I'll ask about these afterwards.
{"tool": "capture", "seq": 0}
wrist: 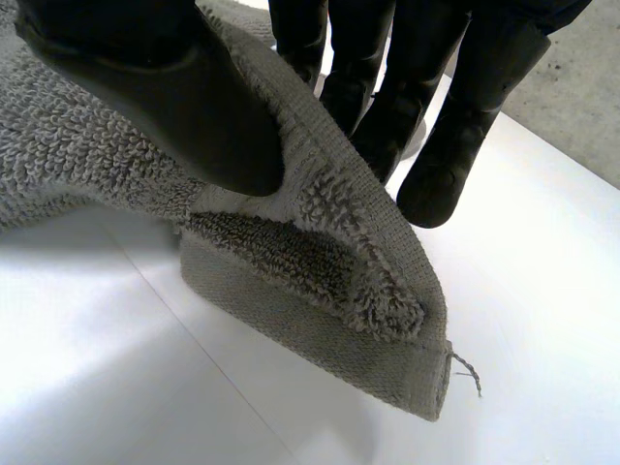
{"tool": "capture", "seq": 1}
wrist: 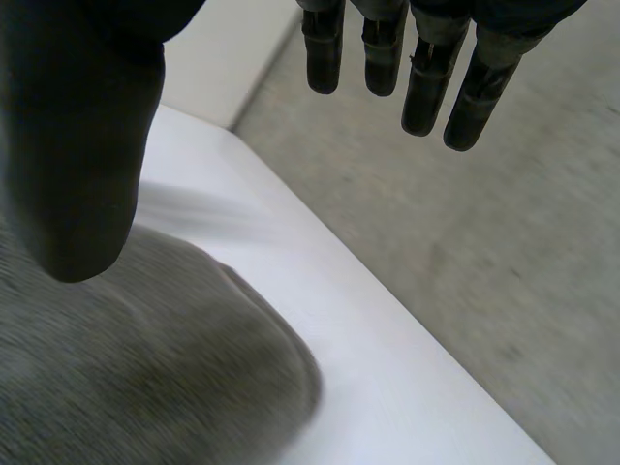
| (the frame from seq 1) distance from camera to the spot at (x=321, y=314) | 503 millimetres |
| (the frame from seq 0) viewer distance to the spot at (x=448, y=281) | 275 millimetres |
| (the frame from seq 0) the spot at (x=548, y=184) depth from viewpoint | 421 millimetres |
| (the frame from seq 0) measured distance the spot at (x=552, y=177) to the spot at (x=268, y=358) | 408 millimetres |
